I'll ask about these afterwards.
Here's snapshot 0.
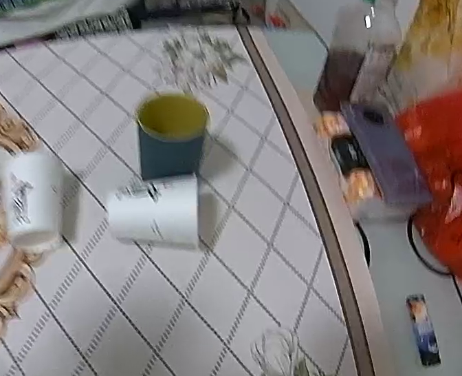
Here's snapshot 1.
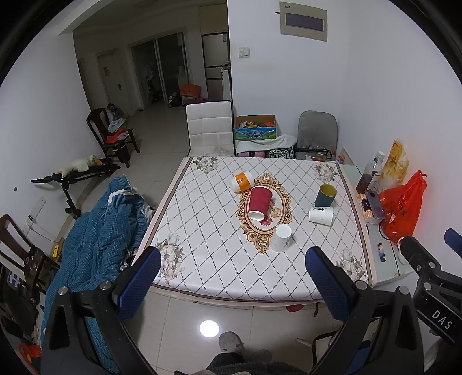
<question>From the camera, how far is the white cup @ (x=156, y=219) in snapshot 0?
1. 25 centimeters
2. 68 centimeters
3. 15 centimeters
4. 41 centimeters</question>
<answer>4. 41 centimeters</answer>
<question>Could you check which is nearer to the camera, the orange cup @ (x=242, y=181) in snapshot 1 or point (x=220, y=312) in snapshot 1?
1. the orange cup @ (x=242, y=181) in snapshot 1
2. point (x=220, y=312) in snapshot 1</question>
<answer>1. the orange cup @ (x=242, y=181) in snapshot 1</answer>
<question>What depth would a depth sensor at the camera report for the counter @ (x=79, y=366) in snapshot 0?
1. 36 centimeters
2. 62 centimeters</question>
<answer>1. 36 centimeters</answer>
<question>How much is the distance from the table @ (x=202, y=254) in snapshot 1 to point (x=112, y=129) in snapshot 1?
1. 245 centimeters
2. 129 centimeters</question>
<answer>1. 245 centimeters</answer>
